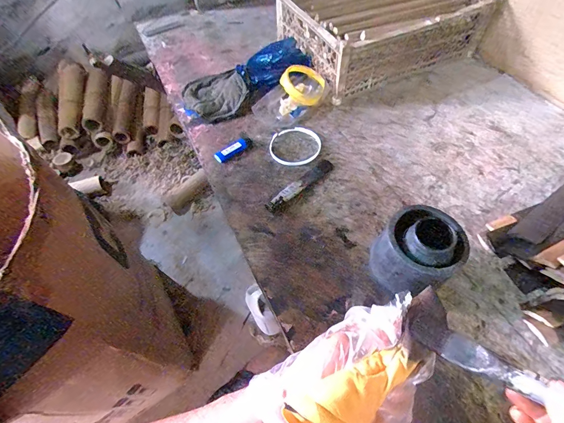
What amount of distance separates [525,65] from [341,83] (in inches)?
16.95

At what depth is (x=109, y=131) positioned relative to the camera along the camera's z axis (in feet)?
4.273

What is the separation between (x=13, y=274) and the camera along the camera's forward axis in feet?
1.145

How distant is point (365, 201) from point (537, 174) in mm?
329

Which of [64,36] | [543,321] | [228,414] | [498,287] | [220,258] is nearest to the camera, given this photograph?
[228,414]

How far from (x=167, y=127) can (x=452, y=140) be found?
1.114 meters

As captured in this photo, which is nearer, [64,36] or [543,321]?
[543,321]

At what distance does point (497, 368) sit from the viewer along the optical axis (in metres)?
0.252

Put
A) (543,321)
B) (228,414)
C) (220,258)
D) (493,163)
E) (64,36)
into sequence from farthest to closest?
(64,36) → (220,258) → (493,163) → (543,321) → (228,414)

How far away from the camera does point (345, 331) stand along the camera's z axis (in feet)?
0.987

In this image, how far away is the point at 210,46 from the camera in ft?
2.998

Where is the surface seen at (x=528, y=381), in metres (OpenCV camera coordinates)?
(0.182, 0.126, 0.235)

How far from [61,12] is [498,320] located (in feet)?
4.967

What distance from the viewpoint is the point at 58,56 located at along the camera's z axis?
5.093 ft

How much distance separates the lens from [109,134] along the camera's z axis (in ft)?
4.287

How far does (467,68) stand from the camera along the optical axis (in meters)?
0.763

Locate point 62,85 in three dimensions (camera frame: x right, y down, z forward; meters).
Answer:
(-0.907, -0.518, 1.314)

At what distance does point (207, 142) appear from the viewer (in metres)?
0.660

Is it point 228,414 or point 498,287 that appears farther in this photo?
point 498,287

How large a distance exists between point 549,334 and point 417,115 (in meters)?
0.461

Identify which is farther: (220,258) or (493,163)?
(220,258)

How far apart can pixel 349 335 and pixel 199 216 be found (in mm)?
1007

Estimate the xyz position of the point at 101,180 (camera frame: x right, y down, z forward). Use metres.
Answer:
(-0.700, -0.120, 1.238)
